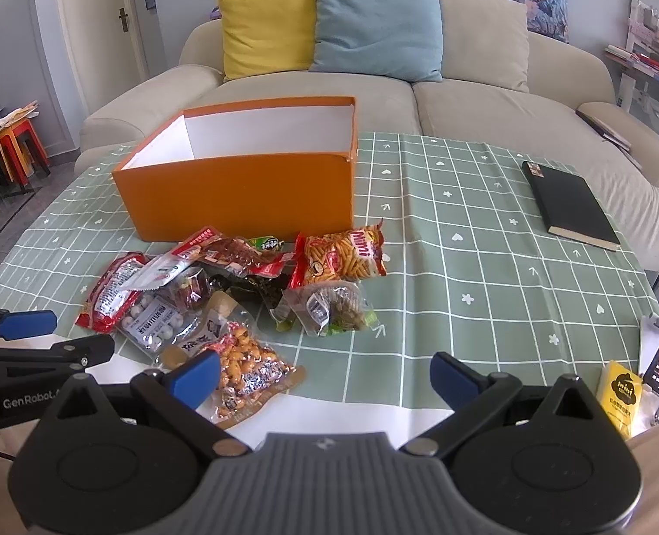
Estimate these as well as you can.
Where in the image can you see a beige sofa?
(484,97)

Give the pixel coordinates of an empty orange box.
(245,193)

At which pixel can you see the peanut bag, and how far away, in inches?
(249,375), 10.0 inches

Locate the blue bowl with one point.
not visible

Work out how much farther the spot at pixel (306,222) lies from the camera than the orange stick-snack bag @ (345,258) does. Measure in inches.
2.0

